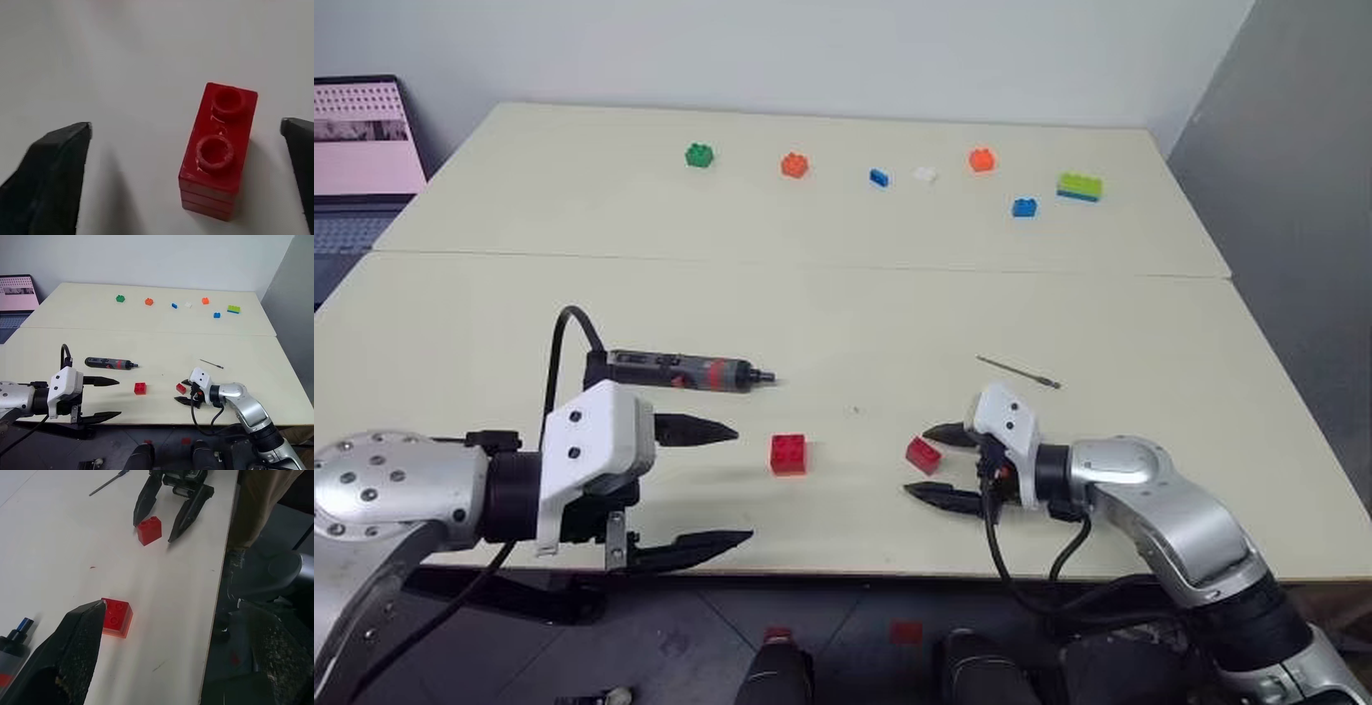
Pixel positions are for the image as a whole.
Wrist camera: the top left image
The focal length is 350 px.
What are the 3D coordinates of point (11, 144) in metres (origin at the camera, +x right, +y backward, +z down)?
(-0.055, -0.132, 0.010)

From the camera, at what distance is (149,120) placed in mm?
129

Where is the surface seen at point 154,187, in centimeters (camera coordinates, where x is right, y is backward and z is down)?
(-0.1, -11.6, 2.3)

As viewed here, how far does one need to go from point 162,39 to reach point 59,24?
5.2cm

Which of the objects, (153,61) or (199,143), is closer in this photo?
(199,143)

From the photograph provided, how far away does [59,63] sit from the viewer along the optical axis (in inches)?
5.93

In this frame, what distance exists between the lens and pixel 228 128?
0.097 meters

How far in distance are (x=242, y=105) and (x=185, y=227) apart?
42 millimetres

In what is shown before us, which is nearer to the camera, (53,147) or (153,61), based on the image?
(53,147)

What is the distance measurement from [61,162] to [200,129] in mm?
40

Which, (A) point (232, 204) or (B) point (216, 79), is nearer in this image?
(A) point (232, 204)

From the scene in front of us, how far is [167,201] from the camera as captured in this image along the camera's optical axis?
0.114m

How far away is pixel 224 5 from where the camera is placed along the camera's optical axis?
0.158 m

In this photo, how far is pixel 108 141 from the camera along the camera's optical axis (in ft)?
0.415

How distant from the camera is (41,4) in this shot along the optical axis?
17.3 centimetres

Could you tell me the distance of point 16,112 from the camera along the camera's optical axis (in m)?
0.139

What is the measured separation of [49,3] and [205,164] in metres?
0.127
